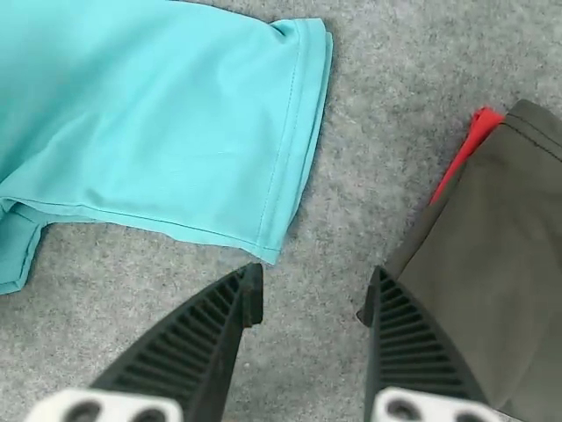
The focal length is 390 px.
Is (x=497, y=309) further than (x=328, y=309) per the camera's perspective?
No

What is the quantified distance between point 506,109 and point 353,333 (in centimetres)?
19.2

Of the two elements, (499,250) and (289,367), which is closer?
(499,250)

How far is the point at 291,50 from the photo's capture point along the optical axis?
0.262 m

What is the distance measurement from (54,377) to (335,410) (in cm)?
20.0

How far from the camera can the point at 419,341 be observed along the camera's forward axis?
95 millimetres

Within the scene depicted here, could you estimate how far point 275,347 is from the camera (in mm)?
284

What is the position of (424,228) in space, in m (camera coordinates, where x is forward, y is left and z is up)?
(0.263, -0.090, -0.011)

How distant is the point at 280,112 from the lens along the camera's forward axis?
0.878 ft

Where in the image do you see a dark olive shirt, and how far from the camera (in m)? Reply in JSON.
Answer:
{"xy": [492, 263], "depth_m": 0.253}

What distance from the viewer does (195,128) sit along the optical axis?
264 mm

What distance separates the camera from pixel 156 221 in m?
0.267

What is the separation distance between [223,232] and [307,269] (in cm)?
6.5

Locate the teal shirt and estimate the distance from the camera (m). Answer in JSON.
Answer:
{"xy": [176, 122], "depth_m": 0.263}

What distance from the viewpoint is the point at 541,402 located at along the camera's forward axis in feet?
0.837

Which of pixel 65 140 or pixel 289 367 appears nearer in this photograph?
pixel 65 140

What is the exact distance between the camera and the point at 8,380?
0.273 metres

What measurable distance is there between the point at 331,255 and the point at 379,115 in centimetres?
10.3

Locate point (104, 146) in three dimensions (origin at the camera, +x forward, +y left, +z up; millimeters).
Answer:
(261, 121, 43)
